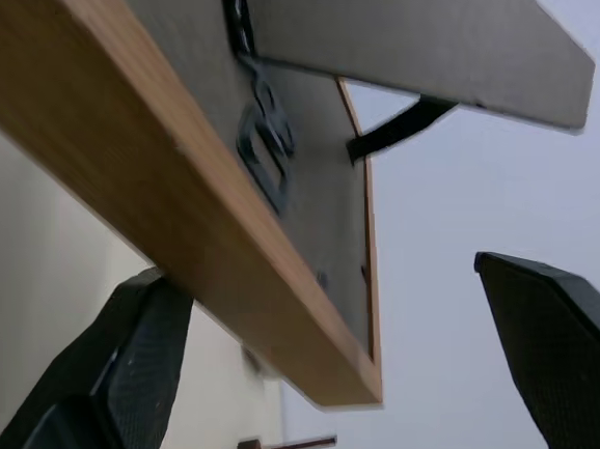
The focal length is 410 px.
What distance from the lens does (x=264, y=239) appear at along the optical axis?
75 millimetres

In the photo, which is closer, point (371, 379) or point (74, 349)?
point (74, 349)

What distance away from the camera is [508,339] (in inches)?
3.49

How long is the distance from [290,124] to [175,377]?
0.07 meters

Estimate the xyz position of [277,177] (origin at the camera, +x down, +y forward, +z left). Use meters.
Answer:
(-0.012, 0.102, 0.006)

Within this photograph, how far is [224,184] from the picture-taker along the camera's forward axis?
0.07m

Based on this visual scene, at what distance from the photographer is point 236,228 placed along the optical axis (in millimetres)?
69

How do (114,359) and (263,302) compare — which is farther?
(263,302)

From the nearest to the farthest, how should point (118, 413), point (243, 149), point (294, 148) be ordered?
1. point (118, 413)
2. point (243, 149)
3. point (294, 148)

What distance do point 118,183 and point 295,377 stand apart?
0.234ft

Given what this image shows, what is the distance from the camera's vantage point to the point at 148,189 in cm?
6.4

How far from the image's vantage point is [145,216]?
0.223 ft

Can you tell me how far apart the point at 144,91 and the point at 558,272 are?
8.0cm

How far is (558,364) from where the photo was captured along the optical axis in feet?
0.23

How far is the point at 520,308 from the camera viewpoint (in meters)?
0.08

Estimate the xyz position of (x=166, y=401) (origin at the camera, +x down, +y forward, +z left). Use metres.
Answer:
(0.033, 0.076, 0.025)

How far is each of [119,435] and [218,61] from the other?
0.07 m

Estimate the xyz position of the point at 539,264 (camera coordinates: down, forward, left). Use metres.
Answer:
(0.008, 0.085, -0.050)

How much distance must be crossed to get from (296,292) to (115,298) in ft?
0.11

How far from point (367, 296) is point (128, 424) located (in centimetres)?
9.9

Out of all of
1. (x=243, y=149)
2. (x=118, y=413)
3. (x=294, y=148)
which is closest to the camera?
(x=118, y=413)

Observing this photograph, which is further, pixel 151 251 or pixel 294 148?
pixel 294 148

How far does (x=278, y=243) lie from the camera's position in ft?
0.27
